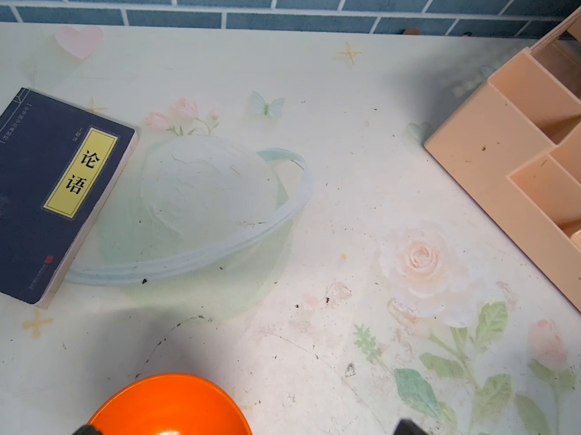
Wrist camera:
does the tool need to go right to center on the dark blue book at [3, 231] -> no
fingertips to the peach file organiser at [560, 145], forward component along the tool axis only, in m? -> 0.213 m
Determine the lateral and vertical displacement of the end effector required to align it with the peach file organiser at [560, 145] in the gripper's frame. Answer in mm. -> right 276 mm / up 48 mm
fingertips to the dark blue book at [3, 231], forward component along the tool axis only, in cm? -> 18.5 cm
